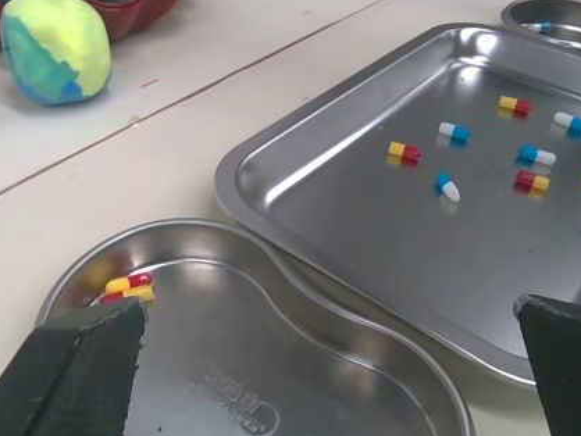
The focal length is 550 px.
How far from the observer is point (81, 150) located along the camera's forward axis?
0.328 metres

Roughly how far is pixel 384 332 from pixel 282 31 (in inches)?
13.03

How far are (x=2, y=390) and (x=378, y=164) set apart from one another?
11.32 inches

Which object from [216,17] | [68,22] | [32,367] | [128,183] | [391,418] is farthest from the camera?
[216,17]

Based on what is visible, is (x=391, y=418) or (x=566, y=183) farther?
(x=566, y=183)

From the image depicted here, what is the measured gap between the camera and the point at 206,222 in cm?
25.6

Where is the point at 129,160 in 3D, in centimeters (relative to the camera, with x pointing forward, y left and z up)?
(32.0, 9.3, 3.3)

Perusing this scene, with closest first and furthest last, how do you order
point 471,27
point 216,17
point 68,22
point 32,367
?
point 32,367 < point 68,22 < point 471,27 < point 216,17

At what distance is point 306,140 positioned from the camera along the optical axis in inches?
12.96

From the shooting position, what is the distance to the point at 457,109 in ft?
1.270

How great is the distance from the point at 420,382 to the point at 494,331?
5.4cm

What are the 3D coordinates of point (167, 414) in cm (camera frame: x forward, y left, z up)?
(20.0, 4.6, -7.4)

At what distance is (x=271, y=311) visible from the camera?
23.6 centimetres

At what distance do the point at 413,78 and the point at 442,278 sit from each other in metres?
0.196

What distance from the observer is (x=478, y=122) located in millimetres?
375

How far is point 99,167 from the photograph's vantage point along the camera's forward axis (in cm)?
31.4

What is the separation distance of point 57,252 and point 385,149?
0.200m

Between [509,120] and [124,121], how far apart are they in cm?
25.7

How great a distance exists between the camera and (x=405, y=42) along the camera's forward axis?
1.505ft

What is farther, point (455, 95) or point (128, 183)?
point (455, 95)

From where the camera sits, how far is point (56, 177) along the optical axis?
306mm

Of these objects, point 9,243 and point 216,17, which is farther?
point 216,17

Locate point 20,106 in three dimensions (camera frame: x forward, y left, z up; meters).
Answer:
(0.364, 0.179, 0.074)
